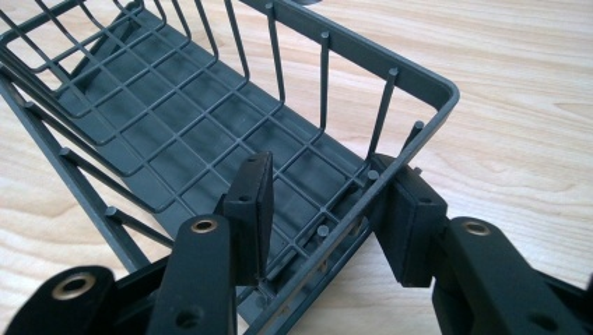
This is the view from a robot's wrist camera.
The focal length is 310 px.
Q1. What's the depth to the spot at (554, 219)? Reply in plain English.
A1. It's 16.5 centimetres away.

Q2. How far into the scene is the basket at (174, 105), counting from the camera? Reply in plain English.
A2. 21.4 centimetres.

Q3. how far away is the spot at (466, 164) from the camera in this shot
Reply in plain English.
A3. That's 18.5 centimetres.

